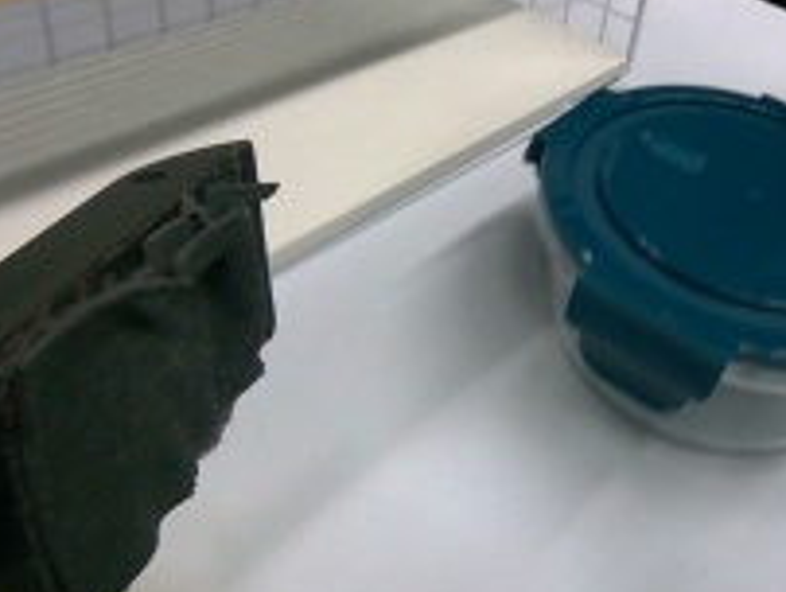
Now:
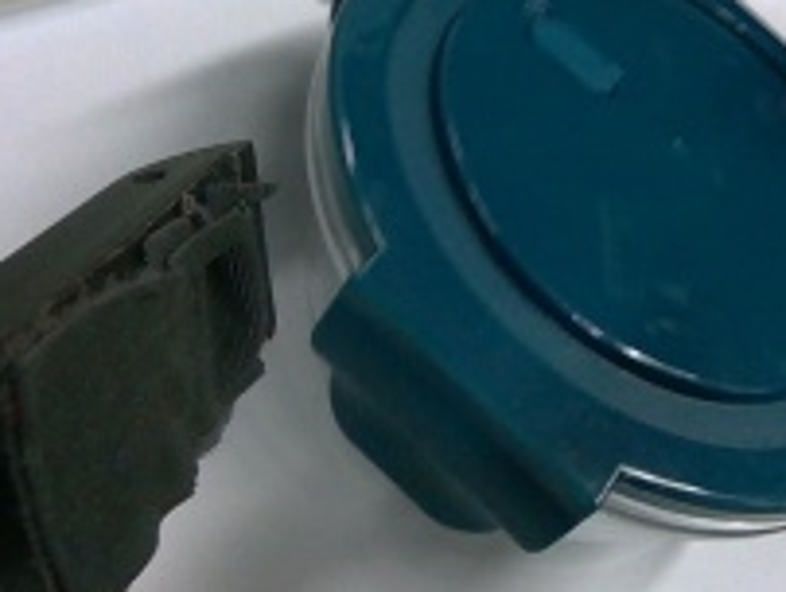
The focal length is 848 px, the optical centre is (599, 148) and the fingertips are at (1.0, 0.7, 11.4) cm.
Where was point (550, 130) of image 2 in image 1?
[669, 197]
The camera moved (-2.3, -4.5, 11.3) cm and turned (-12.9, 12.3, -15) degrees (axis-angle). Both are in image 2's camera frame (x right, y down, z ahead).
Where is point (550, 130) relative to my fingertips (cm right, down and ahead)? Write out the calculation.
Match in image 1: (669, 197)
Lens distortion: small
Corrected for the turn = (669, 197) rotated by (12.9, -12.3, 15) degrees = (497, -1)
Parallax in y = -1 − 130 = -131 px
Pixels from centre = -1 − 148 = -149 px
Depth = (focal length × move down − pixels from centre × move ahead) ÷ parallax = (848 × (-4.5) − (-149) × 11.3) ÷ (-131) = (-3816 − (-1683.7)) ÷ (-131) = -2132.3 ÷ (-131) = 16.3 cm
Right of the camera = (x − centre x) × depth ÷ focal length = (550 − 599) × 16.3 ÷ 848 = -0.9 cm
Down from the camera = (y − centre y) × depth ÷ focal length = (130 − 148) × 16.3 ÷ 848 = -0.3 cm
From the fingertips = (right, down, depth) − fingertips = (-0.9, -0.3, 16.3) − (1.0, 0.7, 11.4) = (-1.9, -1.0, 4.9) cm
Would the fingertips close on that exact spot? no
